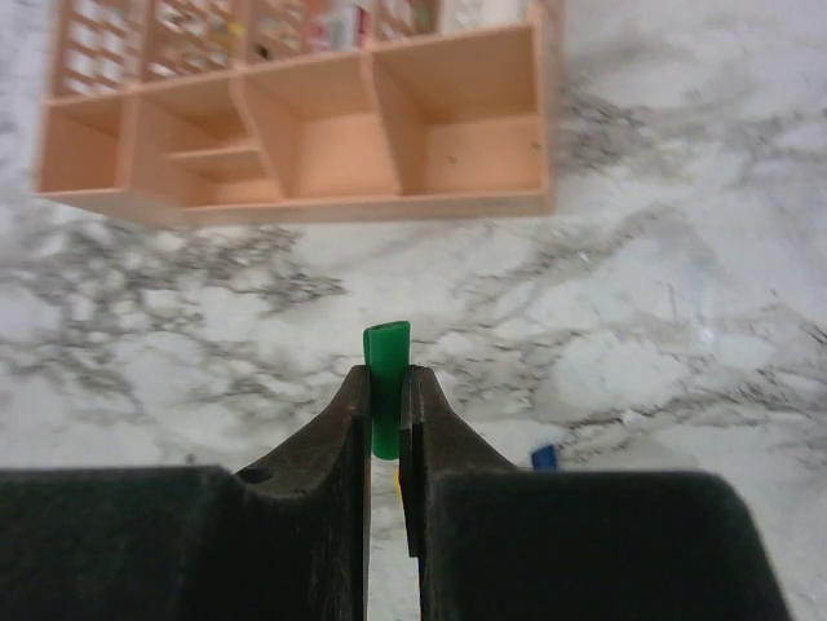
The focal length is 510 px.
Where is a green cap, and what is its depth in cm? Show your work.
Position in the image: (387, 352)
Endpoints: (387, 324), (387, 459)
Apparent size = 459 - 324 = 135 px
Real size ≈ 3.8 cm
Distance from the camera = focal length * real size / apparent size = 510 * 3.8 / 135 = 14.4 cm
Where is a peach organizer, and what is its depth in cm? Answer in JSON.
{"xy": [323, 201], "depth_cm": 30.5}
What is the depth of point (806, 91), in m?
0.256
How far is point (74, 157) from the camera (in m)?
0.352
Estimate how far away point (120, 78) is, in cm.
38.5
